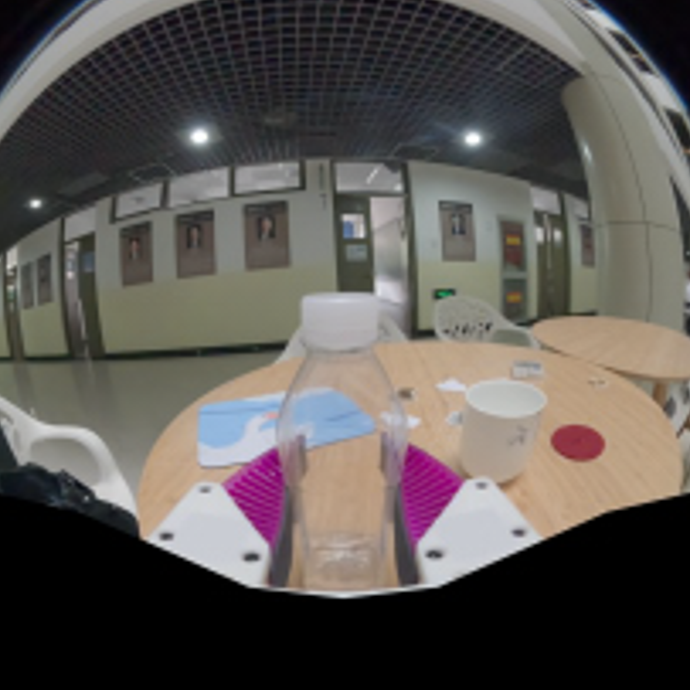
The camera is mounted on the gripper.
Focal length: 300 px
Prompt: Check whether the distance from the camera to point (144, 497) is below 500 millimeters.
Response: yes

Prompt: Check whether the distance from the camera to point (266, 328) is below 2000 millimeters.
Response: no

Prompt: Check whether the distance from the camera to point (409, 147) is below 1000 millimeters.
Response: no

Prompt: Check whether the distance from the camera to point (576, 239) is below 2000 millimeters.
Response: no

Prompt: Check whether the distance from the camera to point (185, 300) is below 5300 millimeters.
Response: yes

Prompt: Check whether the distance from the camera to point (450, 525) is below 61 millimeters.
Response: no

